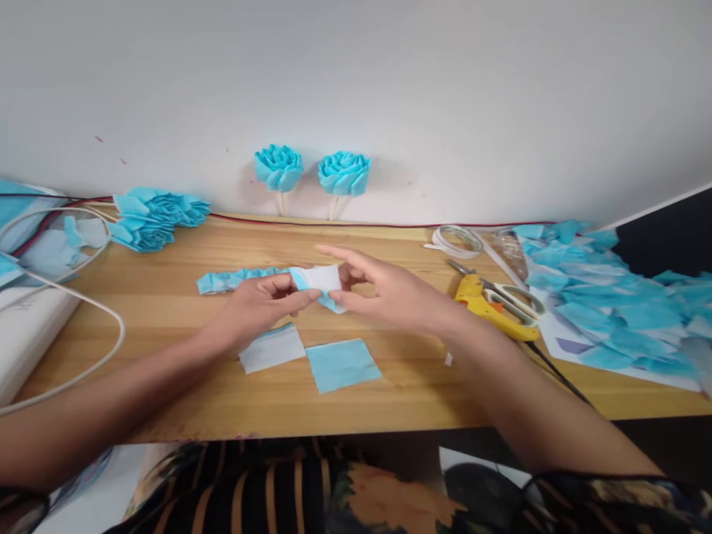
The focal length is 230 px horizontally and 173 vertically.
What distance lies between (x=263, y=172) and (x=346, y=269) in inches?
7.56

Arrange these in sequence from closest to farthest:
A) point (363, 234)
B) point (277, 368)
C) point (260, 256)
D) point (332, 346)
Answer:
point (277, 368)
point (332, 346)
point (260, 256)
point (363, 234)

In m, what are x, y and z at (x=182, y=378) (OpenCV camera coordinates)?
(-0.143, 0.124, 0.169)

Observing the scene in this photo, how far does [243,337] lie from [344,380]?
0.14m

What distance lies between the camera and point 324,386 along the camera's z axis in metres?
0.25

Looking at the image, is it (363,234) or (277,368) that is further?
(363,234)

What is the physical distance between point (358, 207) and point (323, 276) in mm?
279

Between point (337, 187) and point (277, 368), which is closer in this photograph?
point (277, 368)

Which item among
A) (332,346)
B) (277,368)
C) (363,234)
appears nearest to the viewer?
(277,368)

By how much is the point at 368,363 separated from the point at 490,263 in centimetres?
34.5

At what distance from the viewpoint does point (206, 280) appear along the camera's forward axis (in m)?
0.28

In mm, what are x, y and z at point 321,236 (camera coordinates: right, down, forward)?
(-63, -73, 409)

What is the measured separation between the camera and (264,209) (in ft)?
1.27

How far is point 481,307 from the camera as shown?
1.229 feet

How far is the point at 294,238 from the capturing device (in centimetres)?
38.9

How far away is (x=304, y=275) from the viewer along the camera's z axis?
0.22 metres

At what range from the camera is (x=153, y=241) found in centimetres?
27.3

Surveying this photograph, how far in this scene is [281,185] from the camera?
0.28m

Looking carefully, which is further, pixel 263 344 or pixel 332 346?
pixel 332 346

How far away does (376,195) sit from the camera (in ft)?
1.50

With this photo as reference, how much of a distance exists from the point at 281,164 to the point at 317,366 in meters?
0.32

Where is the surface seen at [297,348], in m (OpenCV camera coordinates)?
(-0.070, 0.128, 0.269)

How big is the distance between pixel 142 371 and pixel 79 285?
0.21m
